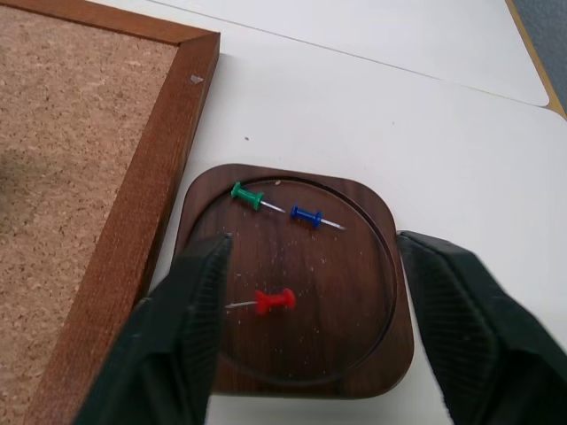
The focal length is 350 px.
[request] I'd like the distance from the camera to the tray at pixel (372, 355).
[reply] 4.9 inches
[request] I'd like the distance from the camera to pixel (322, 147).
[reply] 7.4 inches
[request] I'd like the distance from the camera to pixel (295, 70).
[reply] 8.5 inches
